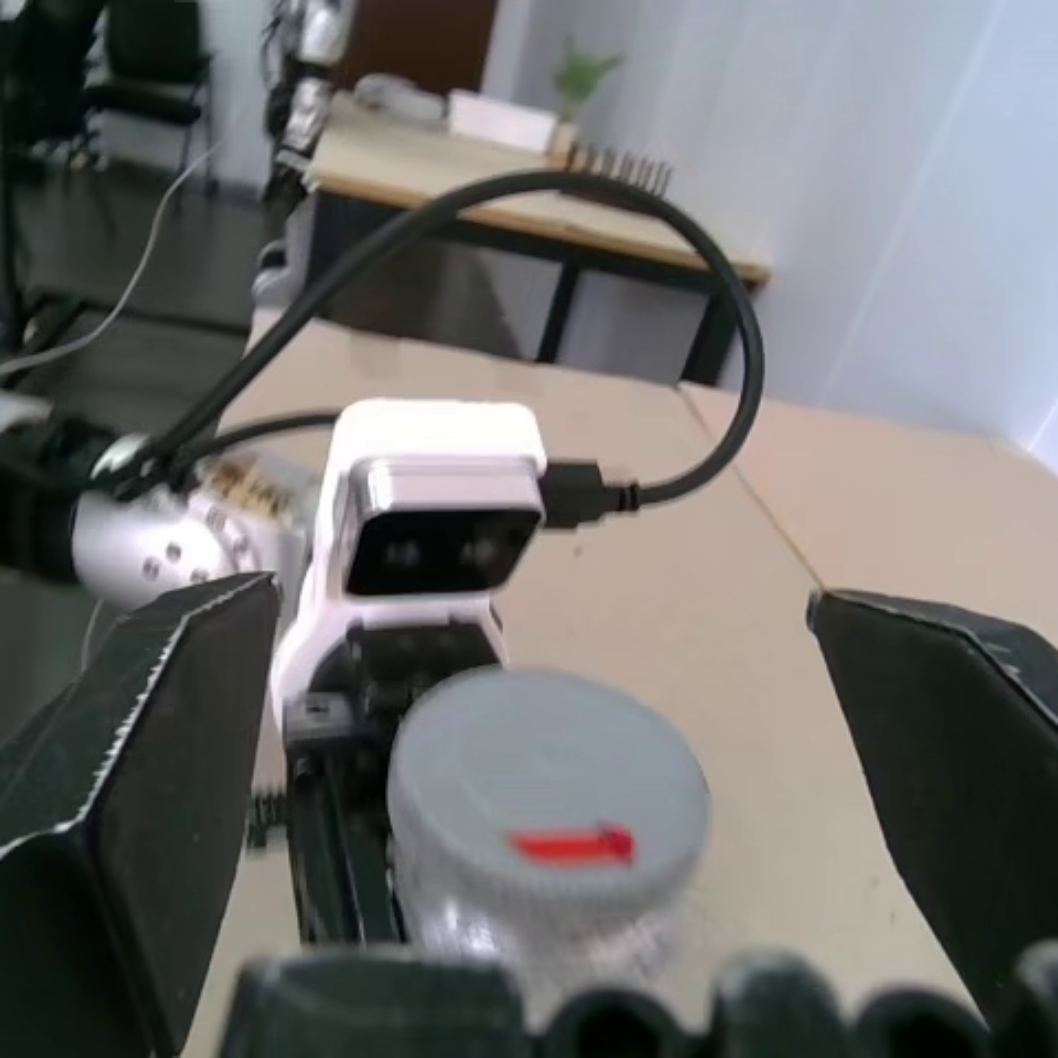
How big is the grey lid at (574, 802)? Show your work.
Real span: about 5.2 cm
Edges: (393, 762), (705, 831)
Span in the image = sqrt((705 - 393)^2 + (831 - 762)^2) = 320 px
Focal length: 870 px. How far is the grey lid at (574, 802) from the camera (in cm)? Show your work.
Distance = focal length * real span / span in the image = 870 * 5.2 / 320 = 14.1 cm
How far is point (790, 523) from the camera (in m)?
0.61
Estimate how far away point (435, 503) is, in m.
0.19
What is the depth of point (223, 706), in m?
0.08
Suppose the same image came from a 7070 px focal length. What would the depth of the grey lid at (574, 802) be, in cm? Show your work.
Distance = focal length * real span / span in the image = 7070 * 5.2 / 320 = 114.9 cm
